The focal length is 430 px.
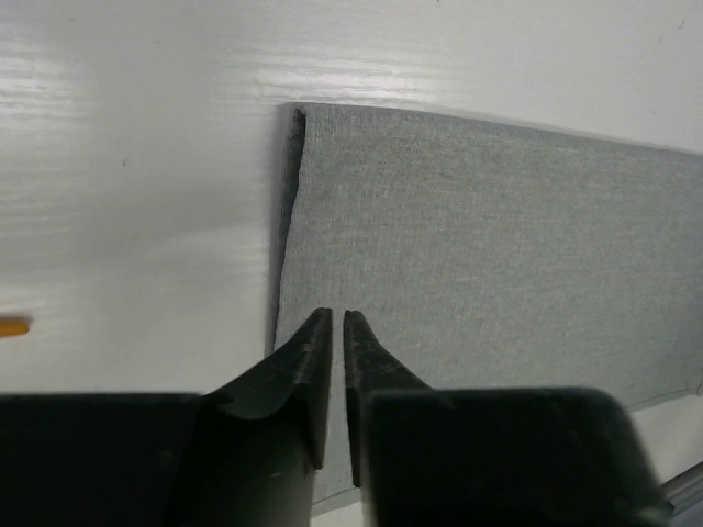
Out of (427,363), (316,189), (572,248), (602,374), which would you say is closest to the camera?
(316,189)

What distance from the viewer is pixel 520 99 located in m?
0.224

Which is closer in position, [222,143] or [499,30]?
[222,143]

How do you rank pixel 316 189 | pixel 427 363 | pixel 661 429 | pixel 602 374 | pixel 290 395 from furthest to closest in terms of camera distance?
1. pixel 661 429
2. pixel 602 374
3. pixel 427 363
4. pixel 316 189
5. pixel 290 395

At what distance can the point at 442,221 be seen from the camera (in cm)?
23.2

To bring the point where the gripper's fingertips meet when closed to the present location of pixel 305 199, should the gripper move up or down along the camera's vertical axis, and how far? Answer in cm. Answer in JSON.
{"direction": "up", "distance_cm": 4.8}

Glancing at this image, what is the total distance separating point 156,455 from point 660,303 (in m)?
0.449

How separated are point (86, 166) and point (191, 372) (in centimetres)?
9.9

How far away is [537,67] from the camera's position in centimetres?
22.2

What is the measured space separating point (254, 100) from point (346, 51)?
44mm

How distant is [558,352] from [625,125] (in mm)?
168

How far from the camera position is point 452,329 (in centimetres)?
26.7

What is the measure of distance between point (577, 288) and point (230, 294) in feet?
0.814

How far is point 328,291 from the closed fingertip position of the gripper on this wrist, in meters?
0.067

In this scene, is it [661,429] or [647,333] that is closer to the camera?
[647,333]

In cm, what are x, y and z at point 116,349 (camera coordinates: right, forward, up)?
(-9.9, 17.8, -3.3)

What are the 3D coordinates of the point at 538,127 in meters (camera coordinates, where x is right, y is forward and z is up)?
(0.103, 0.238, 0.079)

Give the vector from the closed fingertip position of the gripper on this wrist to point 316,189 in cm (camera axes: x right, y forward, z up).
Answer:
(-1.1, 4.3, 5.2)

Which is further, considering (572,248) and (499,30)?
(572,248)

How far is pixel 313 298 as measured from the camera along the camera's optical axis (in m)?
0.214

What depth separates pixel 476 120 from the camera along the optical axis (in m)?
0.217

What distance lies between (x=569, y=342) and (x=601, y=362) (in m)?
0.062

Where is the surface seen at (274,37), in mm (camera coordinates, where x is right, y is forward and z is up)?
(-30, 161, 88)

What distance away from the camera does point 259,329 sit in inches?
8.10

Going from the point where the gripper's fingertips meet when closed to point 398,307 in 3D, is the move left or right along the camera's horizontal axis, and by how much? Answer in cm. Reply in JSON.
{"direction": "right", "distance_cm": 3.0}

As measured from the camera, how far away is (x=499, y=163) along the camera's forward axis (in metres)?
0.234

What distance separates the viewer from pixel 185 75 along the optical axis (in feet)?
0.501
